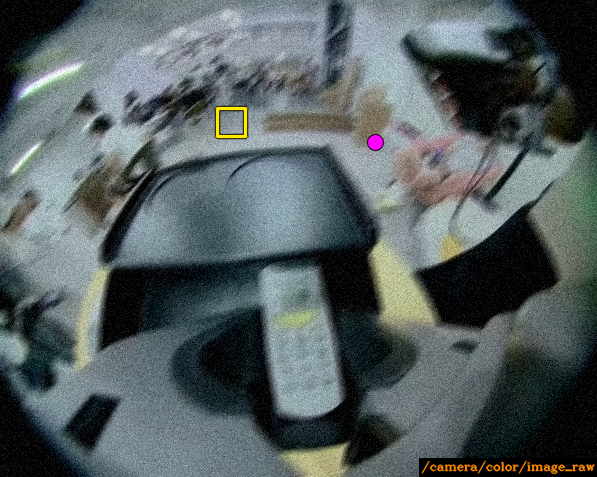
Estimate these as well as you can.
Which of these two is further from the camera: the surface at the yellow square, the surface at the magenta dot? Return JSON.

{"result": "surface at the yellow square"}

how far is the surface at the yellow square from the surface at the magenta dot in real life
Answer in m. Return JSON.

{"result_m": 2.95}

